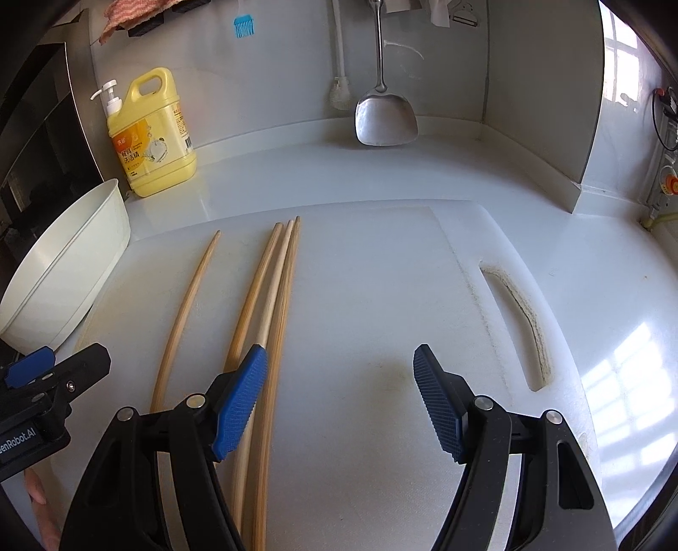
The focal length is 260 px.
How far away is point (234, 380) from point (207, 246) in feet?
0.530

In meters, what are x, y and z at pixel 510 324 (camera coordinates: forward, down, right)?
(0.136, 0.022, 0.105)

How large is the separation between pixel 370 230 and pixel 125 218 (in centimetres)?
30.4

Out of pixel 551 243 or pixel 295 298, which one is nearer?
pixel 295 298

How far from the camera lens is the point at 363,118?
0.320 meters

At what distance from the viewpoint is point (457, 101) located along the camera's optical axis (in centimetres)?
35.9

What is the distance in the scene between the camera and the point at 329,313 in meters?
0.149

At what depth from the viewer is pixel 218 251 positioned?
199mm

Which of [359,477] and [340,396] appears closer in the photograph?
[359,477]

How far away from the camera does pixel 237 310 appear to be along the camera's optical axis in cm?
15.6

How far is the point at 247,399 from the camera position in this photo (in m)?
0.089

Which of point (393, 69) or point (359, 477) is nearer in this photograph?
point (359, 477)

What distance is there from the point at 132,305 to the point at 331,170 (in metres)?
0.269

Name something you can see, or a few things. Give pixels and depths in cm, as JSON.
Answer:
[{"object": "bottle", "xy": [153, 135], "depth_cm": 27.9}, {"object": "spatula", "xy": [383, 114], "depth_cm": 31.5}, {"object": "trio", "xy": [276, 288], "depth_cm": 16.1}]

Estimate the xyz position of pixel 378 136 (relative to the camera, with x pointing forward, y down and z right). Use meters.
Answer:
(0.338, -0.227, 0.055)

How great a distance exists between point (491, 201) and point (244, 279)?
0.858 ft

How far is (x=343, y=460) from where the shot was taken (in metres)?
0.097

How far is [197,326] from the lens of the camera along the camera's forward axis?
150 millimetres
